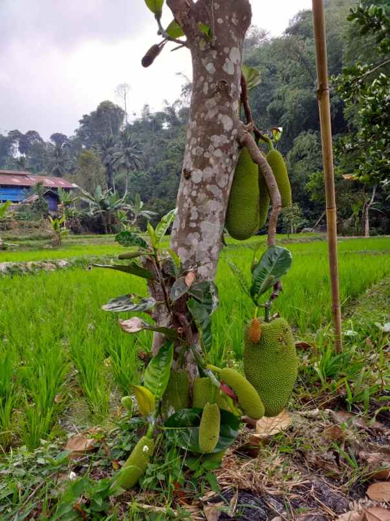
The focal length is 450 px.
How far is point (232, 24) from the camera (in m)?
1.633
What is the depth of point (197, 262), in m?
1.635
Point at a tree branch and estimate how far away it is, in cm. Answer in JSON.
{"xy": [268, 178], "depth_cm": 156.0}
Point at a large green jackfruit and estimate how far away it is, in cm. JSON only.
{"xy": [271, 365], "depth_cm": 145.0}
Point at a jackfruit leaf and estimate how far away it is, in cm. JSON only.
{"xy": [190, 429], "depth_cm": 154.1}
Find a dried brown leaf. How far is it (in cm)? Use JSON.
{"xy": [273, 424], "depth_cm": 190.9}
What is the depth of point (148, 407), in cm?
148.7
